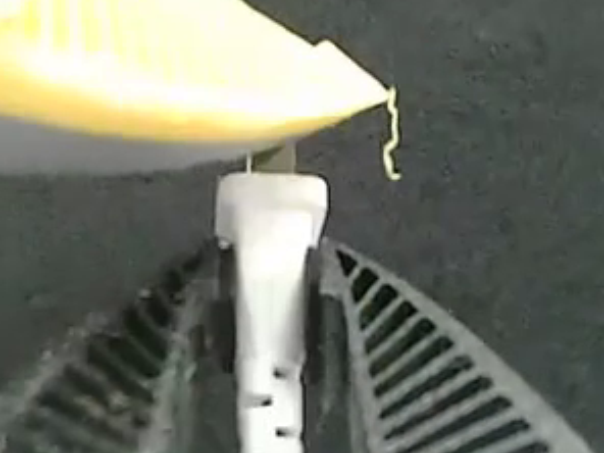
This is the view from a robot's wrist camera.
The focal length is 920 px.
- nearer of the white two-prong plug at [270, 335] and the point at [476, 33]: The white two-prong plug at [270, 335]
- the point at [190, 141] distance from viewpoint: 0.099 m
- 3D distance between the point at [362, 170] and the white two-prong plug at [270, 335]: 0.132 m
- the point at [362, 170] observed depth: 0.252 m
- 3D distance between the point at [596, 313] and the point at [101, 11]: 0.195 m
